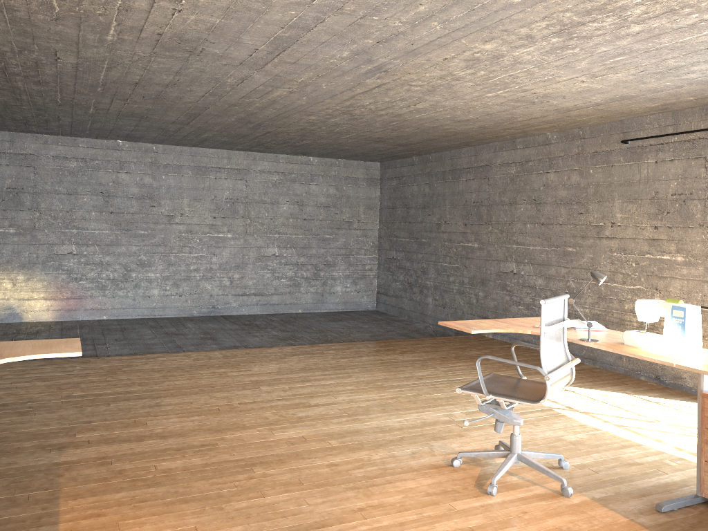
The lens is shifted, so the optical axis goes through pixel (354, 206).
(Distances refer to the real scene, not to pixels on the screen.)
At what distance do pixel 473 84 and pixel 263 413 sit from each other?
116 inches

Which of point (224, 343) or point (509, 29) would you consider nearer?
point (509, 29)

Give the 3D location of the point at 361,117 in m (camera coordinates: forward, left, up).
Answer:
(6.40, -0.08, 0.93)

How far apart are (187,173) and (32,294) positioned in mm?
2720

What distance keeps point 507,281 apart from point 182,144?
505 centimetres

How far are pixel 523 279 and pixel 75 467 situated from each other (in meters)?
5.37

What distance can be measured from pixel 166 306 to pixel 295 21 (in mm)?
6739

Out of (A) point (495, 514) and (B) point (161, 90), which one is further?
(B) point (161, 90)

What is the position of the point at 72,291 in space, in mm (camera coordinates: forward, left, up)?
(8638, 3978, -1206)

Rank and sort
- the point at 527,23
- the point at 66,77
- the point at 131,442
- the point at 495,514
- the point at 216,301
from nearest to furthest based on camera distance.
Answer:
the point at 495,514 < the point at 527,23 < the point at 131,442 < the point at 66,77 < the point at 216,301

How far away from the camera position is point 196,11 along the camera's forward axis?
3350 mm

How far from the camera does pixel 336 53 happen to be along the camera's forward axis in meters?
4.08

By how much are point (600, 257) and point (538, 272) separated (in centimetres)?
93

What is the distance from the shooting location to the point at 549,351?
3.27 m

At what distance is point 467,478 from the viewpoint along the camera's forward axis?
3353 millimetres

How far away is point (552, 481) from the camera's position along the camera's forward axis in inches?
132

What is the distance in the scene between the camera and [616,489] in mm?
3259

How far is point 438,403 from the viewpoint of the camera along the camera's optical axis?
478 centimetres

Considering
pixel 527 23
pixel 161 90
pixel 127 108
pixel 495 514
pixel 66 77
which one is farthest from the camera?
pixel 127 108

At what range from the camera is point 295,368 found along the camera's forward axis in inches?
228

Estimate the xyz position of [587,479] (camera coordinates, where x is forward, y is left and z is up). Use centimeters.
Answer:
(338, -129, -152)

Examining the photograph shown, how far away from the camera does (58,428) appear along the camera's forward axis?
3.95m

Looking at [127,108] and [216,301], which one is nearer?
[127,108]
